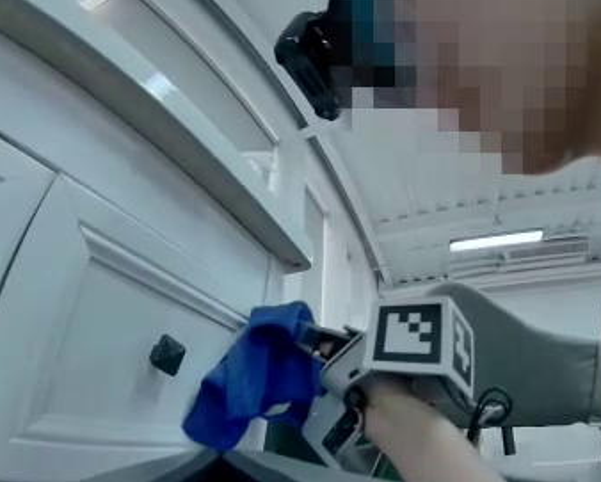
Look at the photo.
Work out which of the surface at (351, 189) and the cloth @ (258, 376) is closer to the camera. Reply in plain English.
Out of the surface at (351, 189) and the cloth @ (258, 376), closest to the camera is the cloth @ (258, 376).
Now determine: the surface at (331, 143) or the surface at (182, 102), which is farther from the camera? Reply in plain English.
In this photo, of the surface at (331, 143) and the surface at (182, 102), the more distant one is the surface at (331, 143).
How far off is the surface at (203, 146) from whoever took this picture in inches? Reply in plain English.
From the look of it, the surface at (203, 146) is 11.1 inches from the camera.
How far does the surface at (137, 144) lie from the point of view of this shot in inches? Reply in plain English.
Measured from the camera, the surface at (137, 144) is 9.6 inches away.
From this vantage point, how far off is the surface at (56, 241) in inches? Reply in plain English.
The camera sees the surface at (56, 241) at a depth of 5.7 inches.
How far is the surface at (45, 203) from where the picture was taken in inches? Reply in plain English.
In this image, the depth of the surface at (45, 203) is roughly 5.7 inches.
